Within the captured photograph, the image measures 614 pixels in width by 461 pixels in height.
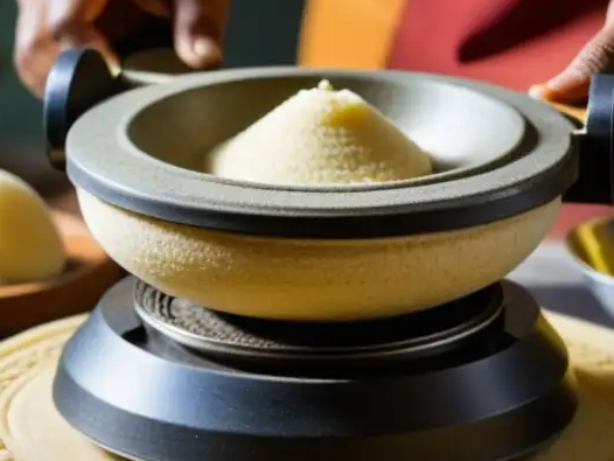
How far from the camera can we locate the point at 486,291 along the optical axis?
1.02 m

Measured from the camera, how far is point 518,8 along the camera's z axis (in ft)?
5.55

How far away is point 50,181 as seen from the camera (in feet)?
6.87

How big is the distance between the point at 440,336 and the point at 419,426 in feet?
0.20

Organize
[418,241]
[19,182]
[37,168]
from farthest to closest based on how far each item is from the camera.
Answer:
[37,168] > [19,182] > [418,241]

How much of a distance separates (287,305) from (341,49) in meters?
1.05

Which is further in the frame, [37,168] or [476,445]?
[37,168]

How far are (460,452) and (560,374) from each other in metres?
0.11

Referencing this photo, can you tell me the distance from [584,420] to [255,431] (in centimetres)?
23

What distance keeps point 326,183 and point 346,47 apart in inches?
40.0

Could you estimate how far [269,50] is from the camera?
323 centimetres

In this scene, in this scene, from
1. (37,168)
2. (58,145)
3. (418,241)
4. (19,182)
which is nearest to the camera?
(418,241)

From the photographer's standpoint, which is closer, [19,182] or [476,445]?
[476,445]

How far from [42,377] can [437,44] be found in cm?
80

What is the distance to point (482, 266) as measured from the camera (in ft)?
3.00

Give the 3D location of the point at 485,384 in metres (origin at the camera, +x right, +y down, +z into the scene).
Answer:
(0.10, 0.09, 0.95)

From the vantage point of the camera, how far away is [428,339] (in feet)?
3.11

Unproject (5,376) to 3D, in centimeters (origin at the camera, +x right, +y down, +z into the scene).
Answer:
(-20, 10, 110)

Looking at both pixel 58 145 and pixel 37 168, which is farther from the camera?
pixel 37 168

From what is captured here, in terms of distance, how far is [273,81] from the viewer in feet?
3.67

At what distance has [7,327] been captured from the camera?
4.06ft

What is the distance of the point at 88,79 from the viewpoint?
108cm

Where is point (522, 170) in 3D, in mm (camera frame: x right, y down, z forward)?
(117, -32, 908)
